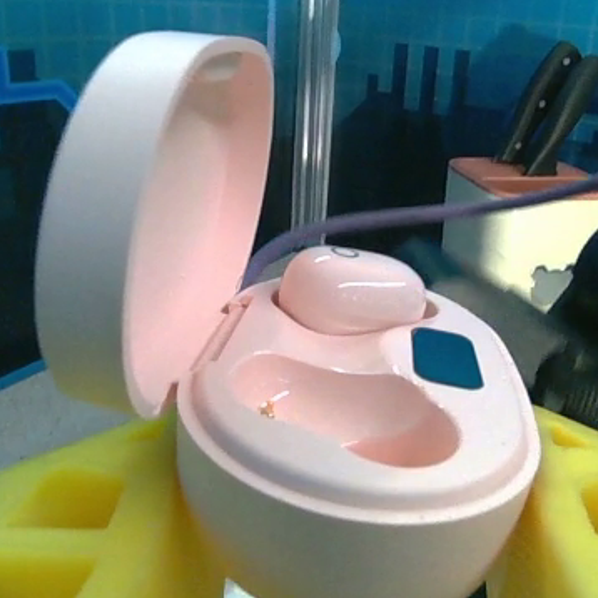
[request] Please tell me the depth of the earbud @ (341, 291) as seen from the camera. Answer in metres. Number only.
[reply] 0.083
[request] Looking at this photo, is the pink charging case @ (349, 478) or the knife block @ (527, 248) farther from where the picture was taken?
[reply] knife block
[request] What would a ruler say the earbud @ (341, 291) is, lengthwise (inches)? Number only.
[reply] 0.8
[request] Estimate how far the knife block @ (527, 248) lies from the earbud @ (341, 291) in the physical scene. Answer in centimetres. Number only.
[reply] 50.6
